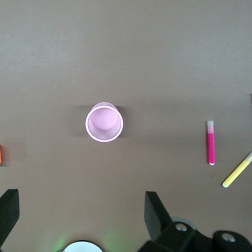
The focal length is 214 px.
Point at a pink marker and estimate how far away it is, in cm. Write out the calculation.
Location: (210, 143)
Opposite edges: (210, 121), (211, 165)
Apparent size = √((211 - 210)² + (165 - 121)²) = 44 px
Actual size ≈ 13.0 cm
Depth = focal length × actual size / apparent size = 214 × 13.0 / 44 = 63.2 cm
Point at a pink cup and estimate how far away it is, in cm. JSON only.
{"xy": [104, 122], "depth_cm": 60.1}
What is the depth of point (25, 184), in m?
0.670
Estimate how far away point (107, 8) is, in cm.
54.5
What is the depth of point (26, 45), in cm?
57.6
